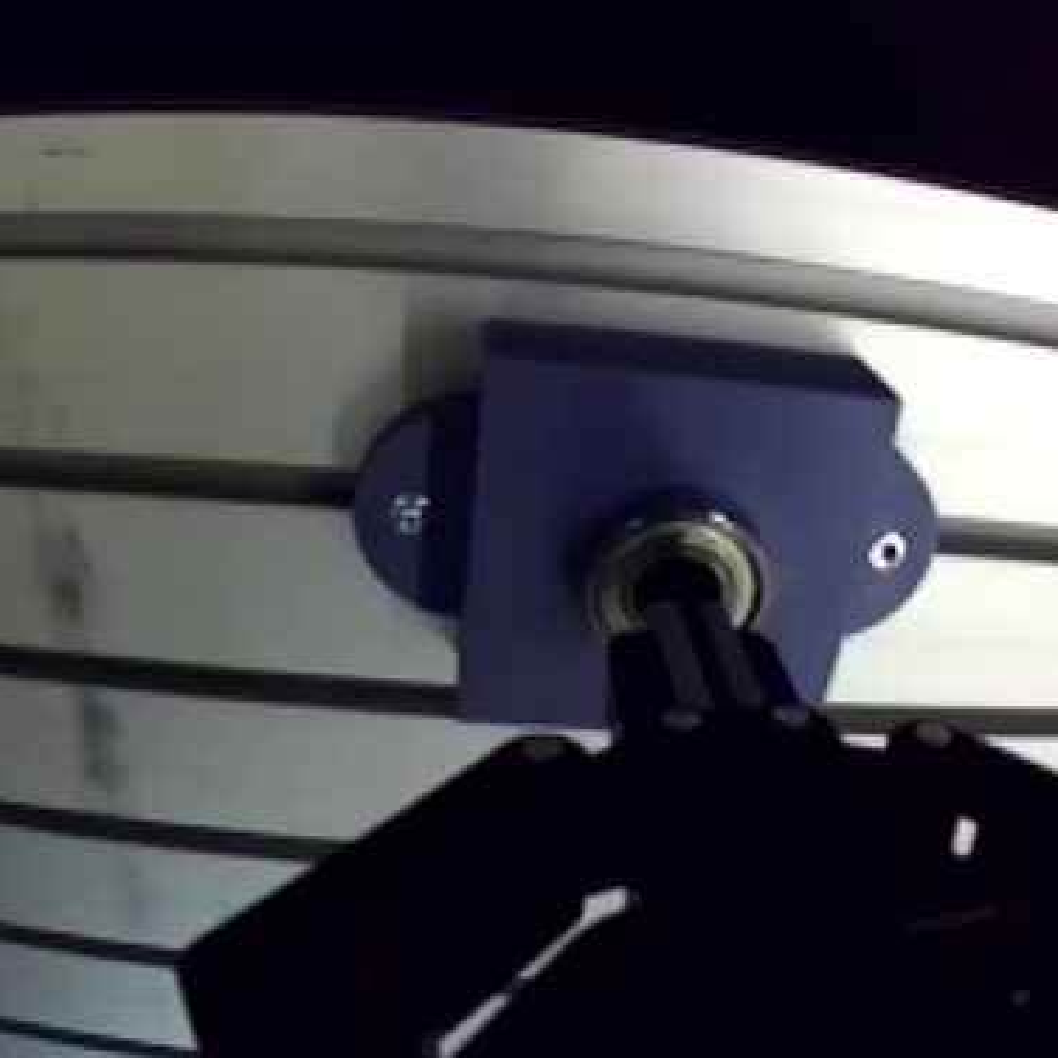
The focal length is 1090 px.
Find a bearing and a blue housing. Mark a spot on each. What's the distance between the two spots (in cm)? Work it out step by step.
Bearing: pixel (673, 527), depth ~ 18.6 cm
Blue housing: pixel (575, 437), depth ~ 18.6 cm
Difference across the image ~ 2.3 cm
Depth difference = 18.6 - 18.6 = 0.0 cm
Total distance = sqrt(difference across the image**2 + depth difference**2) = sqrt(2.3**2 + 0.0**2) = 2.3 cm
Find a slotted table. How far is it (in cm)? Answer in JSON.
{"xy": [12, 339], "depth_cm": 20.1}
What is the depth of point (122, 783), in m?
0.25
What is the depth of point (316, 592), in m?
0.23
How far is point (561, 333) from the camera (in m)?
0.20
